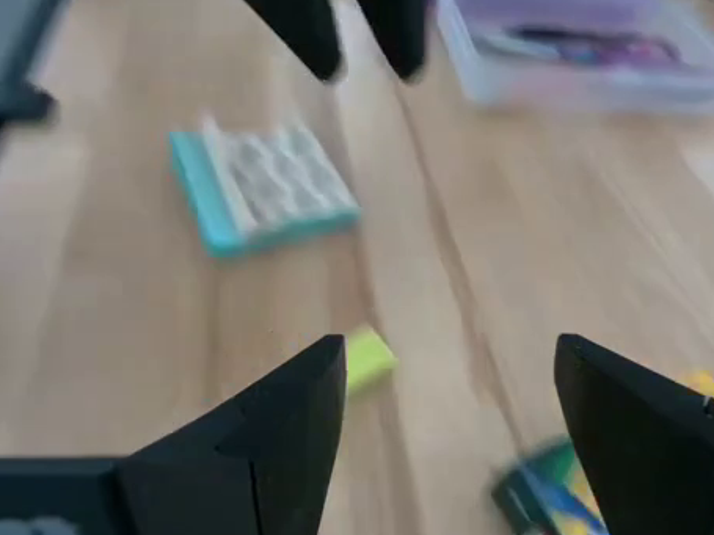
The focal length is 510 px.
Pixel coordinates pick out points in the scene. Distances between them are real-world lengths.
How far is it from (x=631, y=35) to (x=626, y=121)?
0.361 ft

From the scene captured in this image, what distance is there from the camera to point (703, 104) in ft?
1.157

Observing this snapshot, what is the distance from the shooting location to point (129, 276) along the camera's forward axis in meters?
0.238

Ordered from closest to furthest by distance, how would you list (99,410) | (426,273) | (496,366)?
(99,410) < (496,366) < (426,273)

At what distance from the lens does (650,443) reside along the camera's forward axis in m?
0.069

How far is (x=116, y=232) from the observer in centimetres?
25.4

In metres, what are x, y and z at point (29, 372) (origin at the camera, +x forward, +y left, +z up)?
(0.207, 0.126, -0.041)

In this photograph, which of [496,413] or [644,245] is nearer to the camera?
[496,413]

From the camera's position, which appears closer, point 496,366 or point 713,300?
point 496,366

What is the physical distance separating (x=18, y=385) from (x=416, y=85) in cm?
28.9

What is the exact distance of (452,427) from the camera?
20.3 cm

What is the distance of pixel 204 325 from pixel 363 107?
0.184 m

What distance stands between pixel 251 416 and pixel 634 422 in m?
0.056

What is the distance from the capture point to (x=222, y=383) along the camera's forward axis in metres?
0.209

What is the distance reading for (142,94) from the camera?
0.324 meters

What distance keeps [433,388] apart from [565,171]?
0.180 metres

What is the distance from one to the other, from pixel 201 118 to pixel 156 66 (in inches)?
2.57

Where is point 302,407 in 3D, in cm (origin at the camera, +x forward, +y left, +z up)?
(7.5, 0.8, -2.0)

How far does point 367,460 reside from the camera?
193 mm

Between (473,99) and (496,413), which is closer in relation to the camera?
(496,413)

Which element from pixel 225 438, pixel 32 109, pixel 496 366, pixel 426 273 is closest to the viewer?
pixel 225 438

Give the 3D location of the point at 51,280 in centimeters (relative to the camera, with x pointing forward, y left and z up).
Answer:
(23.4, 13.4, -0.6)

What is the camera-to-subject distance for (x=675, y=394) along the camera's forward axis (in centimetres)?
7.1
